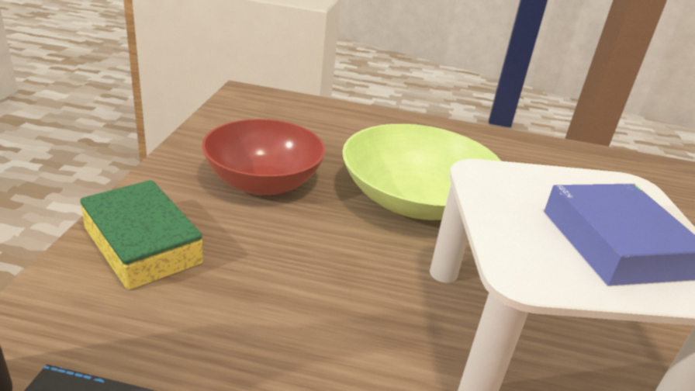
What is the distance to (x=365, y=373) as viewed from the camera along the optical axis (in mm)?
436

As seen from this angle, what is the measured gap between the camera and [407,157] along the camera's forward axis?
712 millimetres

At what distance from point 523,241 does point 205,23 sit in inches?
49.58

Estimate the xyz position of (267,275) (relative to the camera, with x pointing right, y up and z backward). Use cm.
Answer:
(-7.4, -7.4, -51.9)

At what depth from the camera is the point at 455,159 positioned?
0.703 metres

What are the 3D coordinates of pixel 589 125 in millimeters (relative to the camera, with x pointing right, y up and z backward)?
(952, 277, -2224)

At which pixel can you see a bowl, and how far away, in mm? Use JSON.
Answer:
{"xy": [409, 166], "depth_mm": 708}

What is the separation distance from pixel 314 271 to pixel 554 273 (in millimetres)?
232

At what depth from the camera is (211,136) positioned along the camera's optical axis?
64.6cm

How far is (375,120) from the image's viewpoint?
83.5 centimetres

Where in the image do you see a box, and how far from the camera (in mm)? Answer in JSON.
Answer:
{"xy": [623, 233], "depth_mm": 377}

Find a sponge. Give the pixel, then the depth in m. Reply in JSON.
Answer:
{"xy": [141, 233], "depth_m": 0.498}

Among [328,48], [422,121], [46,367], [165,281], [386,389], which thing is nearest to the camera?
[46,367]

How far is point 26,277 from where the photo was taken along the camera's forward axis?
1.590 ft

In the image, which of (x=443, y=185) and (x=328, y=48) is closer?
(x=443, y=185)

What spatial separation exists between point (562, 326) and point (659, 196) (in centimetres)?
13.9

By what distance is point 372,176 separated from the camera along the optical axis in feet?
2.216

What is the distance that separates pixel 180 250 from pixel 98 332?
0.094 meters

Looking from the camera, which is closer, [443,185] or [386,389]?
[386,389]

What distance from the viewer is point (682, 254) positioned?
0.365 m
